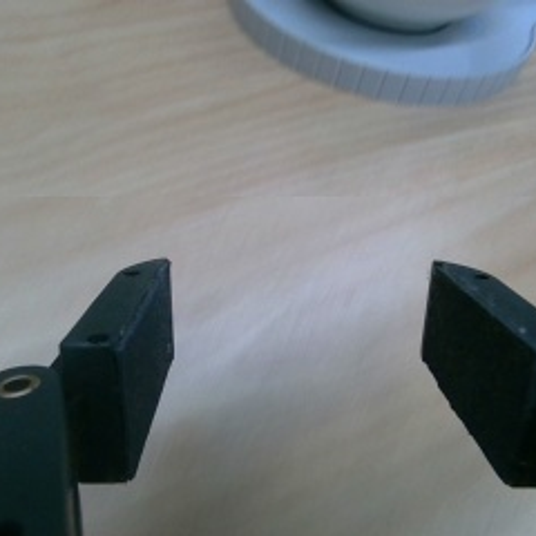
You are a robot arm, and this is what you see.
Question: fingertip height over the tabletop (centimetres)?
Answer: I'd estimate 3.7 centimetres.

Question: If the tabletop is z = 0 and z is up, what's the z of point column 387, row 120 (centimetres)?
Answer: Its height is 0.0 centimetres.

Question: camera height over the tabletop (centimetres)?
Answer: The camera is at 13.2 centimetres.

